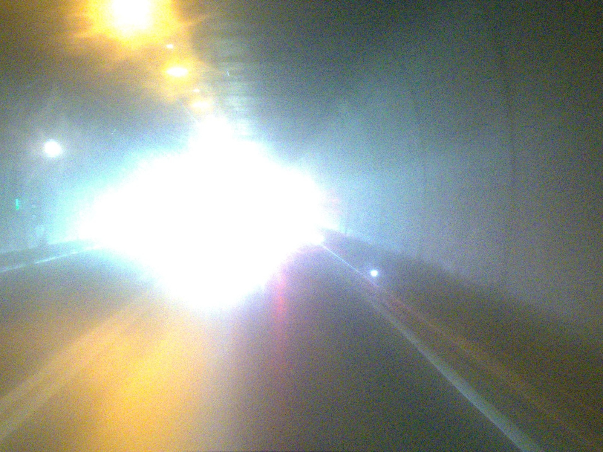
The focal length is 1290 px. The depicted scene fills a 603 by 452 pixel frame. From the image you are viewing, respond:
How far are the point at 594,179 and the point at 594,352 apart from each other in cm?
236

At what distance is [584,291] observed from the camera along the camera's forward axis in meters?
13.7

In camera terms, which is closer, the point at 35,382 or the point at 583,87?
the point at 35,382

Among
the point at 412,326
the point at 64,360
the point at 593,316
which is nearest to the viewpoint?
the point at 64,360

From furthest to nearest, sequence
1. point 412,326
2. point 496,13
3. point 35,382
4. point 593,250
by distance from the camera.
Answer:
point 496,13, point 412,326, point 593,250, point 35,382

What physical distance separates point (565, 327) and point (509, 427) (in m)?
5.19

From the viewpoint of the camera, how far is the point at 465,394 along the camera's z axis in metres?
10.7

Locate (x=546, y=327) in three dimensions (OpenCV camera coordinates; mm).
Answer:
(2610, 1077, 13806)

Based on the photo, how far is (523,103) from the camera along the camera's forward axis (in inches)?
695

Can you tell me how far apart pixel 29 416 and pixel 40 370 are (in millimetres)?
2123

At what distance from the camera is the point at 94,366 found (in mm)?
11675

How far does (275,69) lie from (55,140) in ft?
26.8

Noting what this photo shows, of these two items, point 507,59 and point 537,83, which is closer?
point 537,83

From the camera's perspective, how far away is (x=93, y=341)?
1372cm

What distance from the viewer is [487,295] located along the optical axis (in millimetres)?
18444

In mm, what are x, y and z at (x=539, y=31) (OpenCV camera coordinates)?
(2896, -2344, 15730)

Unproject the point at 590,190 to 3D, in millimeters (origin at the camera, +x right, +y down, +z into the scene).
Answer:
(3178, -393, 14240)

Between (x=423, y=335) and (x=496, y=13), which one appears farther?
(x=496, y=13)

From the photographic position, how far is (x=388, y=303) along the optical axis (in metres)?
19.3

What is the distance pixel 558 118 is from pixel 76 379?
23.4 ft

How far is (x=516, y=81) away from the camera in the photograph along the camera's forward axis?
17812mm

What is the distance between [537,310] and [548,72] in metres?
2.87

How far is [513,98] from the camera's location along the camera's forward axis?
17.8 metres
